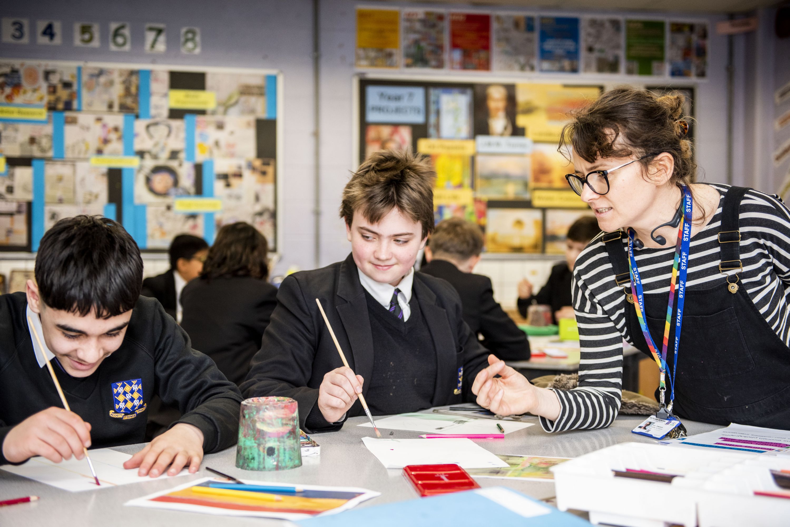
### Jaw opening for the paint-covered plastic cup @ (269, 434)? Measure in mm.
It measures about 84 mm.

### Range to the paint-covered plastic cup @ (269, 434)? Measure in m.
Around 1.470 m.

